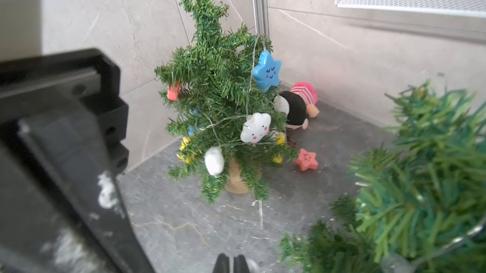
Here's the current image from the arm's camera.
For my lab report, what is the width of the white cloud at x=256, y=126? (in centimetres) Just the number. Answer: 4.0
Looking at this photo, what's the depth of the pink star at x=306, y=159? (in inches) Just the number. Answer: 20.1
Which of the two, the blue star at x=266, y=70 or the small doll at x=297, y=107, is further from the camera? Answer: small doll
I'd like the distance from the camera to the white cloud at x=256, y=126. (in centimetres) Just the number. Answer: 30.9
